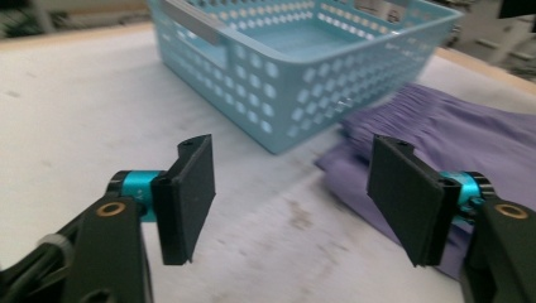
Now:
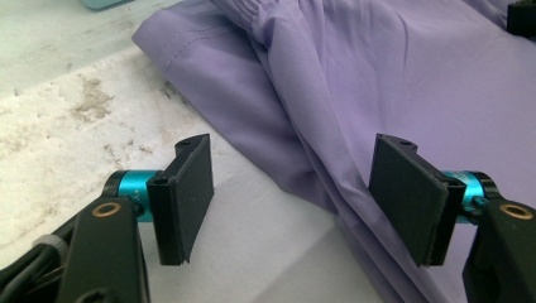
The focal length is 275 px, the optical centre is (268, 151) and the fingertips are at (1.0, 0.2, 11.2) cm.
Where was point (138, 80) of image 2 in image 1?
[319, 201]
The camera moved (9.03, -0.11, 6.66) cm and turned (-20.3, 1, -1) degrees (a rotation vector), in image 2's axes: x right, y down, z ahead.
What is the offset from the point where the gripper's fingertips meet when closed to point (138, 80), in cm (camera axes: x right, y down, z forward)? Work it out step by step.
Match in image 1: (319, 201)
Lens distortion: small
With the camera's turn undone = (319, 201) rotated by (20.3, -1, 1) degrees = (314, 103)
Shift in x = 314 - 138 = 176 px
Pixels from centre = 314 - 268 = 46 px
Depth = (focal length * move right - pixels from centre * move ahead) / shift = (275 * 9.03 - 46 * 6.66) / 176 = (2483.25 - 306.36) / 176 = 2176.89 / 176 = 12.4 cm
Right of the camera = (x - centre x) * depth / focal length = (138 - 268) * 12.4 / 275 = -5.9 cm
Down from the camera = (y - centre y) * depth / focal length = (80 - 151) * 12.4 / 275 = -3.2 cm
From the fingertips = (right, down, depth) - fingertips = (-5.9, -3.2, 12.4) - (1.0, 0.2, 11.2) = (-6.9, -3.4, 1.2) cm
Between the fingers? no
